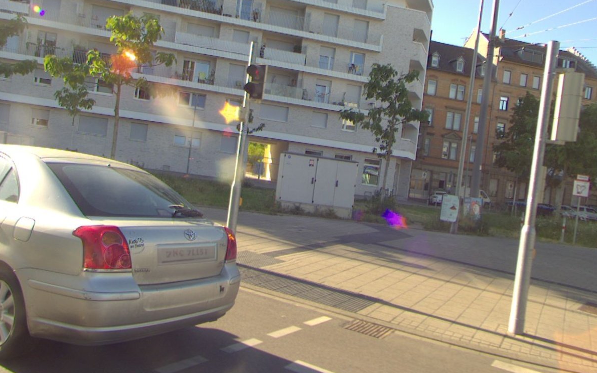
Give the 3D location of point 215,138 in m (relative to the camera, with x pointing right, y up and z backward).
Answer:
(-6.98, 3.88, -41.30)

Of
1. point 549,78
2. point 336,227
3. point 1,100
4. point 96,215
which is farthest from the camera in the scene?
point 1,100

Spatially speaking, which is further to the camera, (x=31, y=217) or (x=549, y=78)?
(x=549, y=78)

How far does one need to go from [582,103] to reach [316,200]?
10.6 meters

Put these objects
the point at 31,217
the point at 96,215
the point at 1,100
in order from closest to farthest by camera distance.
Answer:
the point at 96,215
the point at 31,217
the point at 1,100

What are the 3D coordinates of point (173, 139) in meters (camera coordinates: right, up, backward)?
(-10.30, 3.77, -40.62)

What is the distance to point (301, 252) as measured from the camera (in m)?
9.73

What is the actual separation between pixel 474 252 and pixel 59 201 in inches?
457

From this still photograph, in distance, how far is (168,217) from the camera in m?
3.75

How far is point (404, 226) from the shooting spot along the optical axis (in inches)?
701

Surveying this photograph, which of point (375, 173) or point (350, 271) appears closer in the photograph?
point (350, 271)

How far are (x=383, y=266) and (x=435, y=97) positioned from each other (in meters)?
55.9

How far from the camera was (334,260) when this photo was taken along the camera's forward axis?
9414 mm

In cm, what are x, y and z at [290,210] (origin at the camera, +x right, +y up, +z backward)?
(-26, -75, -1587)

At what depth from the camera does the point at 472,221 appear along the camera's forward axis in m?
17.7

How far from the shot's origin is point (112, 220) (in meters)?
3.21

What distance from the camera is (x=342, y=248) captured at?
10.7 m

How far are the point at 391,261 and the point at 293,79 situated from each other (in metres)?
34.8

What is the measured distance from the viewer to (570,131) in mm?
5985

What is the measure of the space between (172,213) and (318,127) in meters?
39.6

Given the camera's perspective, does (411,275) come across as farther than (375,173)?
No

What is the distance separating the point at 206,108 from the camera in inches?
1596

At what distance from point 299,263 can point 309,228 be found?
472 centimetres
